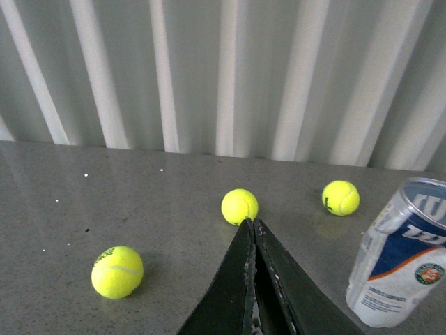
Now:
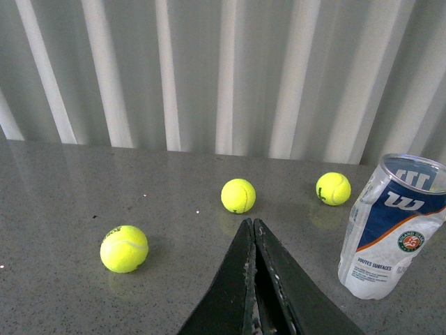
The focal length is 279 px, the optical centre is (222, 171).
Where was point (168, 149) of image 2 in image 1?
[166, 150]
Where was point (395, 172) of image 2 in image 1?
[415, 198]
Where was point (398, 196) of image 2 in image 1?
[419, 230]
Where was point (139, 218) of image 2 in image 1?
[134, 231]
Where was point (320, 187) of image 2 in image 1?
[326, 196]
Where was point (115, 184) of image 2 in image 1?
[109, 192]
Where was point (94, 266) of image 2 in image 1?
[86, 289]
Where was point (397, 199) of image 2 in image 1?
[418, 233]
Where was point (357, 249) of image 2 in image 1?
[369, 278]
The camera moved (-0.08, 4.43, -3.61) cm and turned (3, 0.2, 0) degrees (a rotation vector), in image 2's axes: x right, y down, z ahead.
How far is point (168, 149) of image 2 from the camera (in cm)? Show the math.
Same point in image 1: (166, 150)
Lens distortion: small
Without the rotation = (166, 150) rotated by (-3, -0.2, 0) degrees = (165, 165)
Disparity in y = 165 - 149 = 16 px
Pixels from centre = 165 - 171 = -6 px
Depth = (focal length * move down - pixels from centre * move ahead) / disparity = (279 * 4.43 - (-6) * (-3.61)) / 16 = (1235.97 - 21.66) / 16 = 1214.31 / 16 = 75.9 cm
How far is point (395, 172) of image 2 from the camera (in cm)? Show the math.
Same point in image 1: (415, 198)
Lens distortion: small
Without the rotation = (415, 198) rotated by (-3, -0.2, 0) degrees = (415, 213)
Disparity in y = 213 - 172 = 41 px
Pixels from centre = 213 - 171 = 42 px
Depth = (focal length * move down - pixels from centre * move ahead) / disparity = (279 * 4.43 - 42 * (-3.61)) / 41 = (1235.97 - (-151.62)) / 41 = 1387.59 / 41 = 33.8 cm
